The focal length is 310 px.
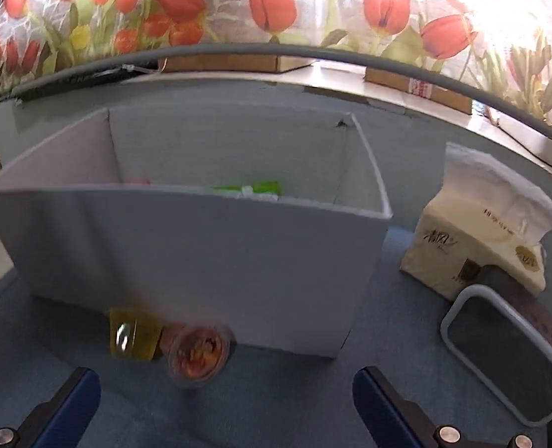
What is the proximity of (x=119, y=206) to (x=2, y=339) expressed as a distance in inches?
7.59

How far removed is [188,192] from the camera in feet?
0.466

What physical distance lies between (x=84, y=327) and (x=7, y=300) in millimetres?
115

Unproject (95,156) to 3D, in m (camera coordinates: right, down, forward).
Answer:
(-0.208, -0.091, 0.316)

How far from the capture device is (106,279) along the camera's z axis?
0.618ft

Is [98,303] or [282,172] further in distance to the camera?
[282,172]

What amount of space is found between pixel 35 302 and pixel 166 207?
0.651 feet

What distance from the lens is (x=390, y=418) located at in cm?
7.4

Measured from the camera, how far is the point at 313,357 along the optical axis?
0.207 meters

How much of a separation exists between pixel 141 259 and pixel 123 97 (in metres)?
0.464

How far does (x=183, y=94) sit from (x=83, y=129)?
215 millimetres

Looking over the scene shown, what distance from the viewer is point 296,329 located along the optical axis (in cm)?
19.0

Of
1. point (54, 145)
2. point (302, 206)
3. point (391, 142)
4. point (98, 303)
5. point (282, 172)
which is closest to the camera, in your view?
point (302, 206)

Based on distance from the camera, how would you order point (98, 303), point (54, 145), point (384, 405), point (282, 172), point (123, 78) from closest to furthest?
point (384, 405)
point (98, 303)
point (54, 145)
point (282, 172)
point (123, 78)

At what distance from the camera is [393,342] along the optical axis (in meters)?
0.222

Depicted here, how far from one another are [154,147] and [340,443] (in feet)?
1.172

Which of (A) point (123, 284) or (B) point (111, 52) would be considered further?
(B) point (111, 52)

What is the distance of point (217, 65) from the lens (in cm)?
48.2

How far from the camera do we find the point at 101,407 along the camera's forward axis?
0.153 metres

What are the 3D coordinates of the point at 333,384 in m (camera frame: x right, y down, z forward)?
(0.044, 0.109, 0.190)

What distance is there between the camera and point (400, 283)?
0.278 metres

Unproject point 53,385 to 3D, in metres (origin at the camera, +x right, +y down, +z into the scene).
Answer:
(-0.161, 0.113, 0.157)

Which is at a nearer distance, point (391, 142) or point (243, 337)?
point (243, 337)
